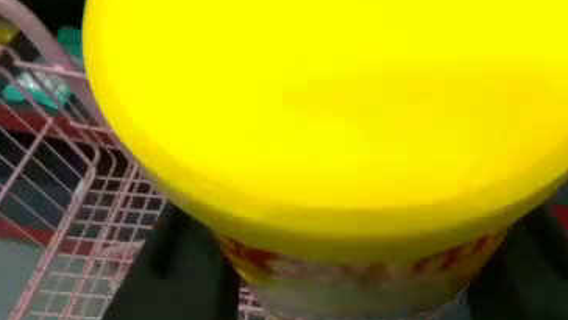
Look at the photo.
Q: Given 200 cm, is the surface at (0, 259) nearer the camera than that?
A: Yes
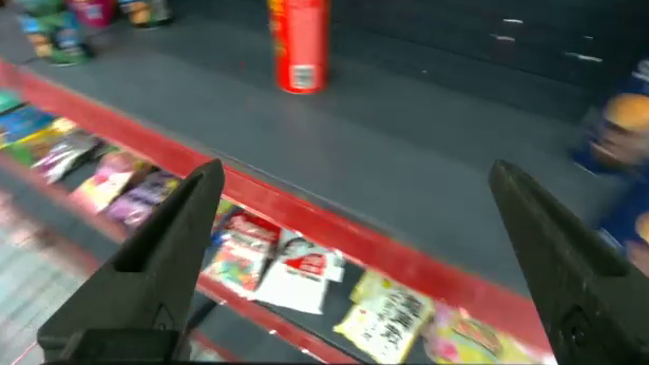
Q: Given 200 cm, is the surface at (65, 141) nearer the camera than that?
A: Yes
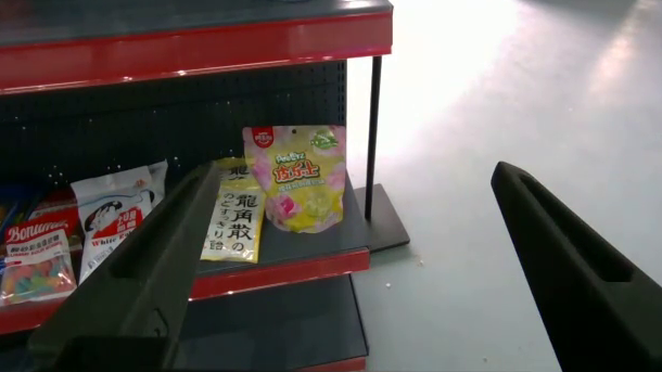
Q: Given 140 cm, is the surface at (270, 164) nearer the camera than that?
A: Yes
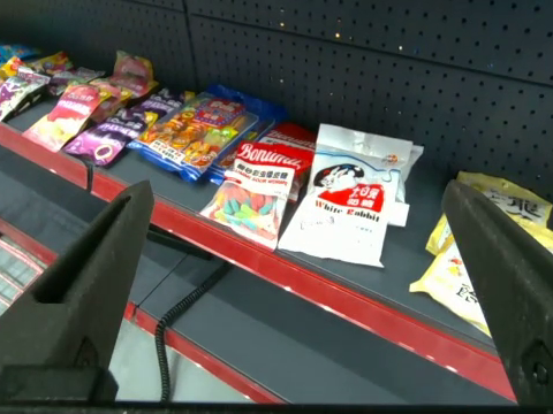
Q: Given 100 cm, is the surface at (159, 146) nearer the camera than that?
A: Yes
